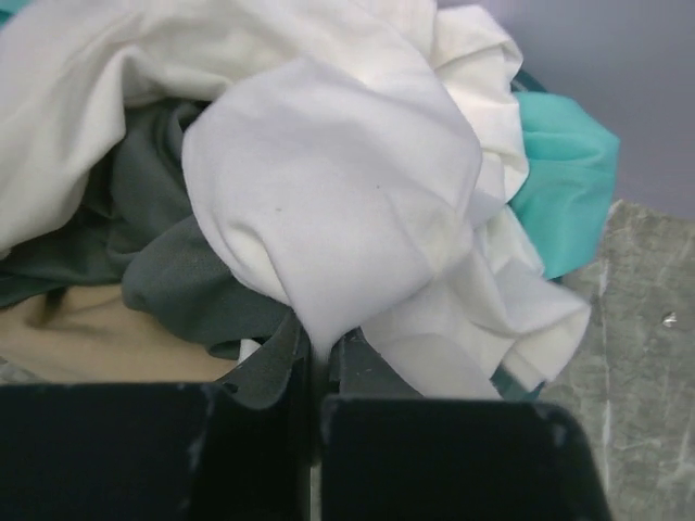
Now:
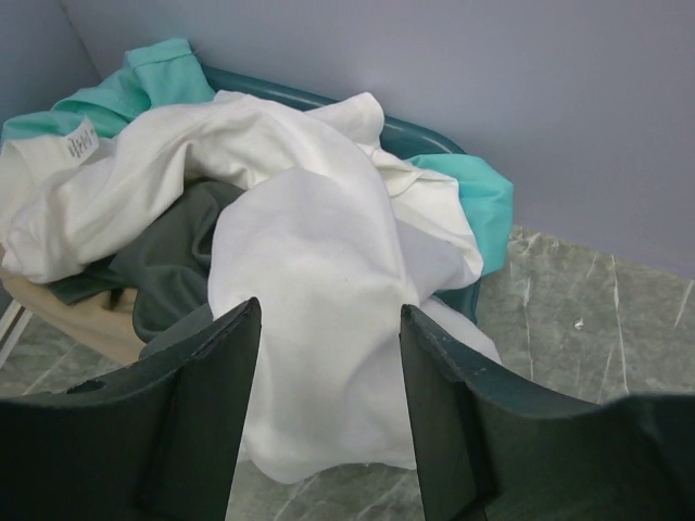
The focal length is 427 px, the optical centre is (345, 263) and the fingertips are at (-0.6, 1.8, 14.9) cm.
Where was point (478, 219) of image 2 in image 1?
[562, 193]
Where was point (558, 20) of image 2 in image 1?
out of view
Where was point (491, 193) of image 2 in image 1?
[584, 154]
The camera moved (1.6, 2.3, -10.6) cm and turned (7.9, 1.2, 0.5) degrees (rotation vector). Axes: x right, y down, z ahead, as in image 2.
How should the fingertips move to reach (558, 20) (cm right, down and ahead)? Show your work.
In image 1: out of view, so can't triangulate
Depth ≈ 27.1 cm
Right of the camera ≈ 13.7 cm
Down from the camera ≈ -15.7 cm
Offset = (right, down, depth) - fingertips = (13.7, -15.7, 27.1) - (-0.6, 1.8, 14.9) = (14.3, -17.5, 12.2) cm
If I closed now, would that point be between the fingertips? no
